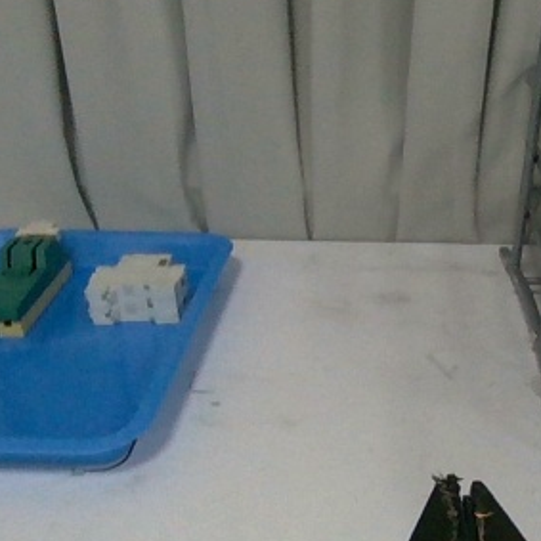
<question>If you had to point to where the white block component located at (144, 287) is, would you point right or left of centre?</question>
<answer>Left</answer>
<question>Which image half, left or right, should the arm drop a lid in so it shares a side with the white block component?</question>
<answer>Left</answer>
